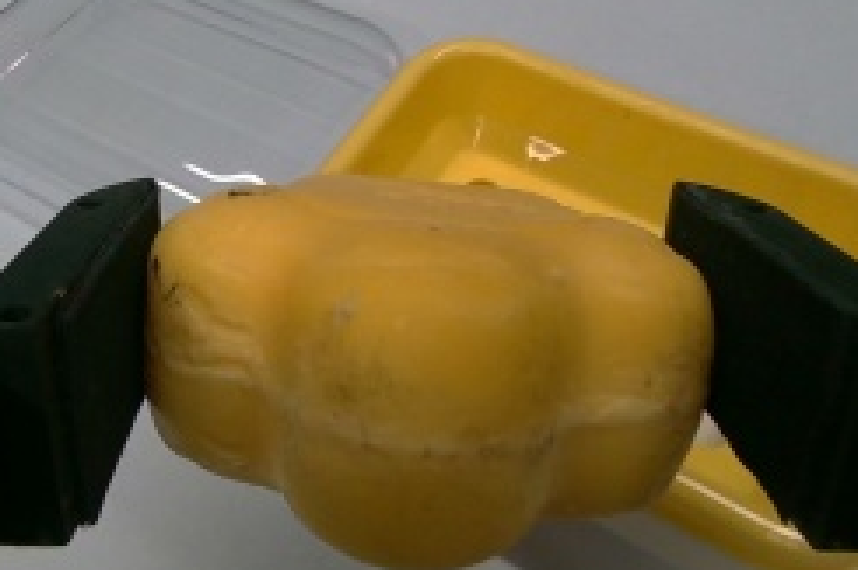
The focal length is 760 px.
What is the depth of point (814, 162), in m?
0.17
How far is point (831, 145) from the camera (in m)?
0.22
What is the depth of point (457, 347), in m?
0.07
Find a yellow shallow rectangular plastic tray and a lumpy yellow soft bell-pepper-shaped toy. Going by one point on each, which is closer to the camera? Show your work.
Yellow shallow rectangular plastic tray: at (488, 113), depth ≈ 20.9 cm
Lumpy yellow soft bell-pepper-shaped toy: at (432, 351), depth ≈ 6.6 cm
Comparison: 6.6 < 20.9
Closer to the camera: lumpy yellow soft bell-pepper-shaped toy
